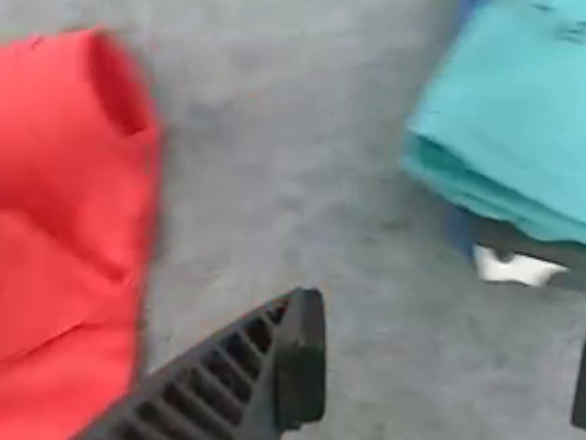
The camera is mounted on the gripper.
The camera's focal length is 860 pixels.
<question>How far away does the spot at (294, 31) sit from the point where this was shot, in meters? Answer in JSON.</question>
<answer>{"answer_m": 0.333}</answer>
<question>i need the depth for the spot at (458, 262)
Measure in meters. Answer in JSON.</question>
<answer>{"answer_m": 0.318}</answer>
<question>Distance, the spot at (458, 262) to the spot at (273, 327), in meters? Answer in JSON.</question>
<answer>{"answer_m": 0.203}</answer>
